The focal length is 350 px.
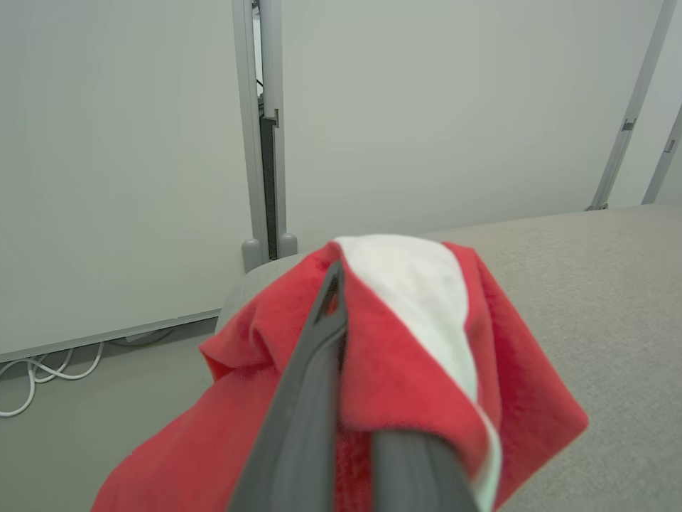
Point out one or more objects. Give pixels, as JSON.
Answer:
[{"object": "garment", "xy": [401, 356]}]

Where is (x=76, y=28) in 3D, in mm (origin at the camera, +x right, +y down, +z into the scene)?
(-382, -328, 491)

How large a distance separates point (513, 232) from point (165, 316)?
70.1cm

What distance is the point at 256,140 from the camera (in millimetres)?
660

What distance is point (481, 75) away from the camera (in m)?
0.767

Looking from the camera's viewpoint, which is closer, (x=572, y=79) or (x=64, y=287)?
(x=64, y=287)

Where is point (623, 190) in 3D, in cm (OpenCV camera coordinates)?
(95.6, -22.3, 111.2)

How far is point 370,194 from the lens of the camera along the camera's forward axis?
31.80 inches

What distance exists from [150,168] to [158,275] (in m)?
0.217

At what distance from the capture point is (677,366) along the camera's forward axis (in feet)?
0.890

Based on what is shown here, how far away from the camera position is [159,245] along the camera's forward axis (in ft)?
2.235

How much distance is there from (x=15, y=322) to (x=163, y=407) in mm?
314

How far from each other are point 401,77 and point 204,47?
0.373 meters

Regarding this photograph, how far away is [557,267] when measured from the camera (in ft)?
1.364

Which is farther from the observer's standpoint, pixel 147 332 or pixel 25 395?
pixel 147 332

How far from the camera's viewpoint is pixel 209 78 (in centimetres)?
58.4

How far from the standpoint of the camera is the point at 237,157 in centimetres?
66.0

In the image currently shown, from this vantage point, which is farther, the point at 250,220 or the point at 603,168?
the point at 603,168
